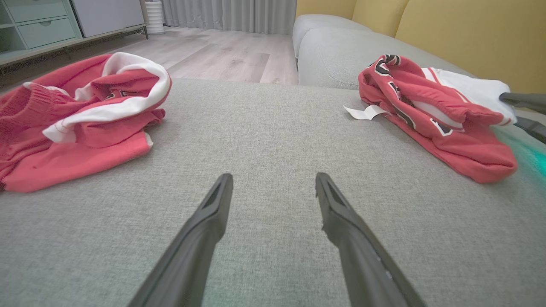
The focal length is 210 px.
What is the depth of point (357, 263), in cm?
6.5
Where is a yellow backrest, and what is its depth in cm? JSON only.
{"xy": [482, 33], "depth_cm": 70.9}
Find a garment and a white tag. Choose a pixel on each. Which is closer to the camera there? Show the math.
Garment: pixel (76, 114), depth: about 17.8 cm
White tag: pixel (364, 115), depth: about 27.2 cm
Depths: 17.8 < 27.2
Closer: garment
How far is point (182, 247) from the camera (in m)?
0.064
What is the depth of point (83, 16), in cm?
154.8
